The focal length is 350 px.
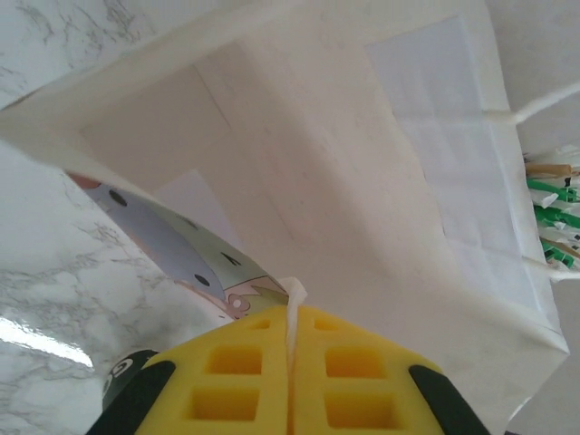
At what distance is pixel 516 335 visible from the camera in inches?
7.87

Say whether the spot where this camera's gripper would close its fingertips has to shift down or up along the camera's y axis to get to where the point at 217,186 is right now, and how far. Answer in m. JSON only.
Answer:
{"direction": "up", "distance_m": 0.057}

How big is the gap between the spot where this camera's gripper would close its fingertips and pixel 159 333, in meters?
0.300

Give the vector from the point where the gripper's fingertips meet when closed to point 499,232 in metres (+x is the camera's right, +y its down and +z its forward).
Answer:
(0.103, -0.022, 0.077)

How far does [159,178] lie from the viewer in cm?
30.0

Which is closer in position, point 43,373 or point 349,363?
point 349,363

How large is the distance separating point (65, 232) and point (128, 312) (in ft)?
0.306

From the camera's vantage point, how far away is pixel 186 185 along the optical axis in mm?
309

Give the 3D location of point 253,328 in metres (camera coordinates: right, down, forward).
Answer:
(-0.008, 0.025, 0.078)

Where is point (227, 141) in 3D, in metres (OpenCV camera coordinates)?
(-0.054, -0.067, 0.316)

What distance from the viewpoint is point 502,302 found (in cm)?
20.4

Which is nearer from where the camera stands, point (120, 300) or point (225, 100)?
point (225, 100)

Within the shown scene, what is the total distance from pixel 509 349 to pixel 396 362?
17.3 cm

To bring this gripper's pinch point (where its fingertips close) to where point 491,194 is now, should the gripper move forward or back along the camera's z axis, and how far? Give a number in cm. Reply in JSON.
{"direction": "forward", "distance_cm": 6.8}

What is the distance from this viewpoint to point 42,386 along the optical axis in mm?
303

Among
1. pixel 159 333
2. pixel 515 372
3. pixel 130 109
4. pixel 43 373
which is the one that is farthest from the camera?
pixel 159 333

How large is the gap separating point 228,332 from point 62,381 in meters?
0.325

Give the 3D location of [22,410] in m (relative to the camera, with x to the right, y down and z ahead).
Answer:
(-0.226, 0.165, 0.298)

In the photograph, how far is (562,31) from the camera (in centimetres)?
44.9

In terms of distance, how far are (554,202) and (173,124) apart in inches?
13.33

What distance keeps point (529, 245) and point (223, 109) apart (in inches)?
9.61

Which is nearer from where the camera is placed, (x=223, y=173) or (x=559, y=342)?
(x=559, y=342)

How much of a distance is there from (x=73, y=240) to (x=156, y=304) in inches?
3.83

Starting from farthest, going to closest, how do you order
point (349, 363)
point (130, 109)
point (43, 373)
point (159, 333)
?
1. point (159, 333)
2. point (43, 373)
3. point (130, 109)
4. point (349, 363)

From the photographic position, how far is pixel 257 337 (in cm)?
7.4

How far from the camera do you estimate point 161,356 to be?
6.6cm

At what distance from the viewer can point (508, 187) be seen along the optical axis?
156mm
